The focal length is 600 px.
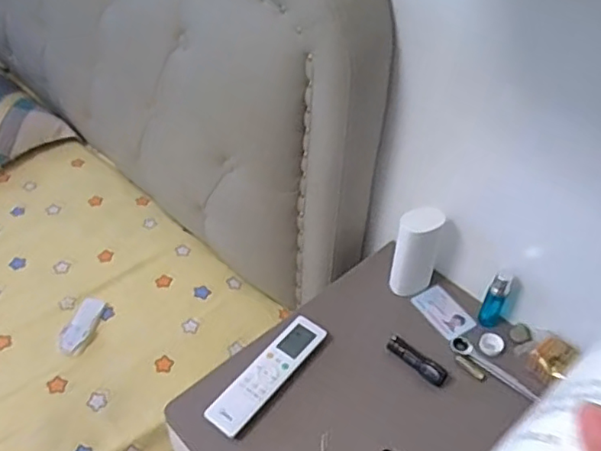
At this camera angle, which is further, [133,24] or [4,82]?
[4,82]

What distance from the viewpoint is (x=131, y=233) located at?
1.26 metres

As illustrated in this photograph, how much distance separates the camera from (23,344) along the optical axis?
106.4 centimetres

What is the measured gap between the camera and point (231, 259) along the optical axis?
120.9cm

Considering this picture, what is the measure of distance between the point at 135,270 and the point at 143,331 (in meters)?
0.15

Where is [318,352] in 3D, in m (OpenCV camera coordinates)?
(0.025, 0.172, 0.811)

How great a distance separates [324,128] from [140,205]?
0.62m

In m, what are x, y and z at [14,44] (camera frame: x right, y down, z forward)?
(-0.750, -0.474, 1.571)

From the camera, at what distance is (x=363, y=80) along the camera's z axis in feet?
2.53

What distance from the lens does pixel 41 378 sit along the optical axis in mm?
1012

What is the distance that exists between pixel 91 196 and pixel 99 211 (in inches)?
1.83

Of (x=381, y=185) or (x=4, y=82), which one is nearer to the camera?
(x=381, y=185)

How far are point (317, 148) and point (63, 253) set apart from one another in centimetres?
63.0

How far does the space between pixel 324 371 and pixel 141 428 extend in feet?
1.20

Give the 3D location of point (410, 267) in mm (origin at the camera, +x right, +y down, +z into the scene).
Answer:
(155, 59, 847)

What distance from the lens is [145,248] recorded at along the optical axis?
1231mm

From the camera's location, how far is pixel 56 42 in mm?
1356

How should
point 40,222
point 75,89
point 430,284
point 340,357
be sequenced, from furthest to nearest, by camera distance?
point 75,89
point 40,222
point 430,284
point 340,357

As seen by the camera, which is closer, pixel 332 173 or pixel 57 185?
pixel 332 173

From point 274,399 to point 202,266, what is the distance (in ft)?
1.59

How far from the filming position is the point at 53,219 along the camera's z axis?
1270 mm

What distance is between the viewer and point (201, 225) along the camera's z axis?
120.0 cm

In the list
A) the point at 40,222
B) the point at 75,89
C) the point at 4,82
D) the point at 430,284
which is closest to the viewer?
the point at 430,284
